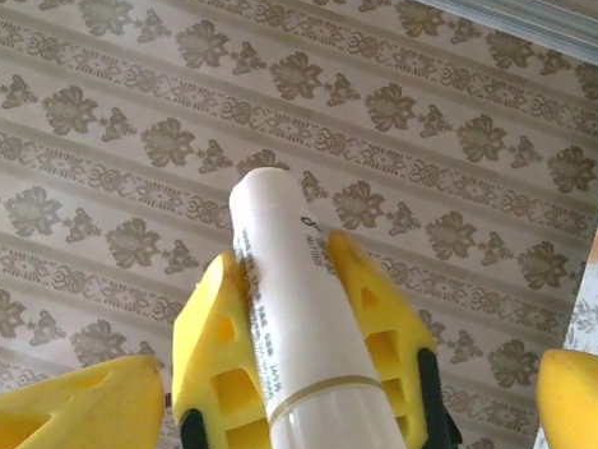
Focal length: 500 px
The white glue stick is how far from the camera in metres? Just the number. 0.089
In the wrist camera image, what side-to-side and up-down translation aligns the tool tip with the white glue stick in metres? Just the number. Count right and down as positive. [-0.003, 0.007]
